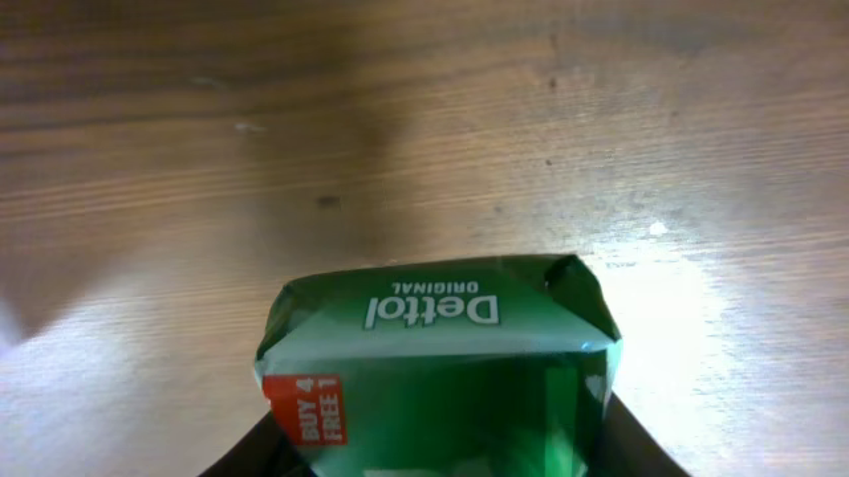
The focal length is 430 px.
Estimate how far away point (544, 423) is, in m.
0.06
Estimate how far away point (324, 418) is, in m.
0.07
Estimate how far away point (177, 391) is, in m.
0.20
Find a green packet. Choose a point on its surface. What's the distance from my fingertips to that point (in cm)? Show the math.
Where the fingertips would meet: at (419, 395), depth ≈ 9.5 cm
Green packet: at (438, 363), depth ≈ 6.1 cm
Ahead = object depth - fingertip depth = 6.1 - 9.5 = -3.4 cm
Right of the fingertips ≈ 0.3 cm
Down from the fingertips ≈ -1.7 cm
Total distance = √(ahead² + right² + down²) = √((-3.4)² + 0.3² + (-1.7)²) = 3.8 cm
